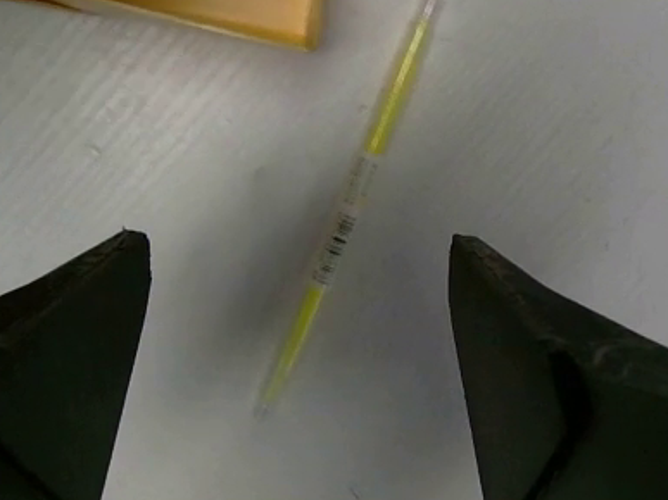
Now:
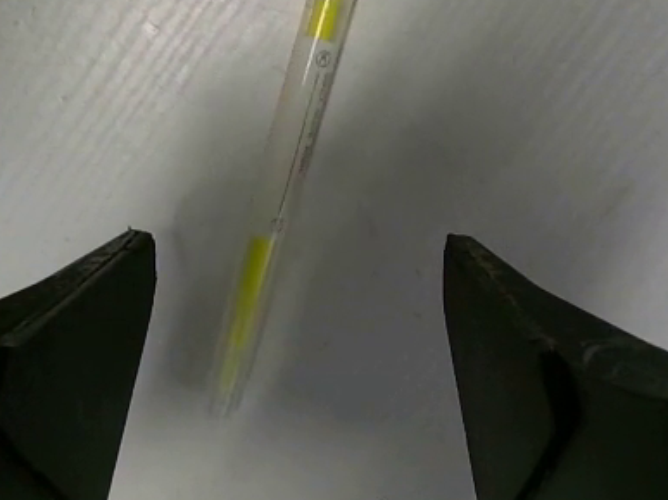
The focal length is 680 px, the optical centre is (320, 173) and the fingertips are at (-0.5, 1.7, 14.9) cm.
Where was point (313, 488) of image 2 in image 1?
[306, 477]
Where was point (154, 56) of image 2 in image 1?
[224, 139]
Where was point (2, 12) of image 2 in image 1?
[116, 97]
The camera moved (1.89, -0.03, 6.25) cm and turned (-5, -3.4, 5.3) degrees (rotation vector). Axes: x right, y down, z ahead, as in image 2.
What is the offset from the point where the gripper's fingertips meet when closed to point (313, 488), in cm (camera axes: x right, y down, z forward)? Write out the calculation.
In image 1: (306, 477)
Lens distortion: small
With the camera's turn undone = (306, 477) rotated by (5, 3.4, -5.3) degrees = (371, 407)
Shift in y = 407 - 488 = -81 px
Pixels from centre = 407 - 173 = 234 px
Depth = (focal length * move down - pixels from centre * move ahead) / shift = (680 * (-0.03) - 234 * 6.25) / (-81) = (-20.4 - 1462.5) / (-81) = -1482.9 / (-81) = 18.3 cm
Right of the camera = (x - centre x) * depth / focal length = (313 - 320) * 18.3 / 680 = -0.2 cm
Down from the camera = (y - centre y) * depth / focal length = (488 - 173) * 18.3 / 680 = 8.5 cm
Offset = (right, down, depth) - fingertips = (-0.2, 8.5, 18.3) - (-0.5, 1.7, 14.9) = (0.3, 6.8, 3.4) cm
Between the fingers? no
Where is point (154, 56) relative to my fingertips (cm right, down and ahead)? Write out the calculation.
In image 1: (224, 139)
Lens distortion: small
With the camera's turn undone = (224, 139) rotated by (5, 3.4, -5.3) degrees = (259, 87)
Shift in x = 259 - 154 = 105 px
Pixels from centre = 259 - 320 = -61 px
Depth = (focal length * move right - pixels from centre * move ahead) / shift = (680 * 1.89 - (-61) * 6.25) / 105 = (1285.2 - (-381.25)) / 105 = 1666.45 / 105 = 15.9 cm
Right of the camera = (x - centre x) * depth / focal length = (154 - 320) * 15.9 / 680 = -3.9 cm
Down from the camera = (y - centre y) * depth / focal length = (56 - 173) * 15.9 / 680 = -2.7 cm
Offset = (right, down, depth) - fingertips = (-3.9, -2.7, 15.9) - (-0.5, 1.7, 14.9) = (-3.4, -4.4, 1.0) cm
Between the fingers? no
